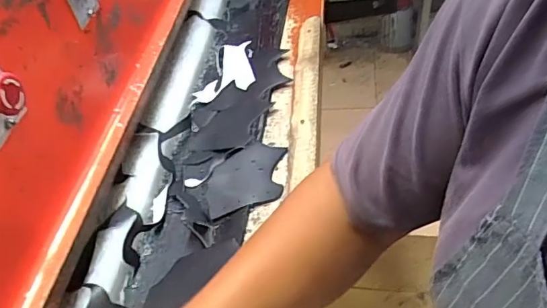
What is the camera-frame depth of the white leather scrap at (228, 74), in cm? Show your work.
Edge pixels: (251, 40), (191, 107)
Actual span across the line of sight ≈ 15.6 cm
Apparent span = √((251 − 191)² + (107 − 40)²) = 90 px
Focal length ≈ 480 px
Depth = focal length × actual span ÷ apparent span = 480 × 15.6 ÷ 90 = 83.2 cm
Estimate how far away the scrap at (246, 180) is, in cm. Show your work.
Edge pixels: (209, 177), (285, 153)
Actual span across the line of sight ≈ 11.0 cm
Apparent span = √((285 − 209)² + (177 − 153)²) = 80 px
Depth = focal length × actual span ÷ apparent span = 480 × 11.0 ÷ 80 = 66.0 cm
